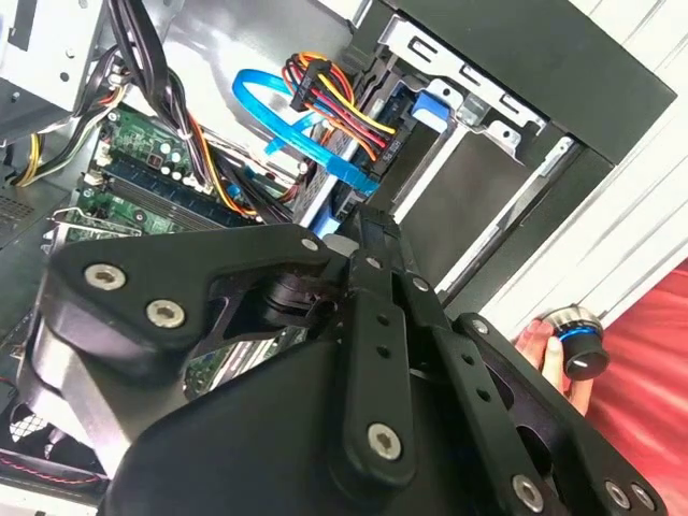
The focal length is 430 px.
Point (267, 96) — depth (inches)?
13.3
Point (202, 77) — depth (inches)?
12.9
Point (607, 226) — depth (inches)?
16.2
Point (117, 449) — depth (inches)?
2.4
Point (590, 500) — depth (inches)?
3.0
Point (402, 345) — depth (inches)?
3.4
